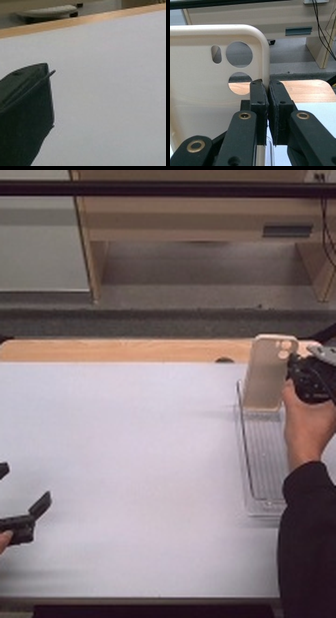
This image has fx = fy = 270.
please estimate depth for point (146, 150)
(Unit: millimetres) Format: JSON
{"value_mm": 220}
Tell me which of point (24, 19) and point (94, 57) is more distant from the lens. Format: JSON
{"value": "point (24, 19)"}
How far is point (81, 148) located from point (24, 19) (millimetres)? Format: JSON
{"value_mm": 2051}
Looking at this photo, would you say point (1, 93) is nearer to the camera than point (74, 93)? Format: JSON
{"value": true}
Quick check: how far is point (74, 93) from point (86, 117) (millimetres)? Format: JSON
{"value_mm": 42}
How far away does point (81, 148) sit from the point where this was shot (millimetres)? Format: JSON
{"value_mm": 233}
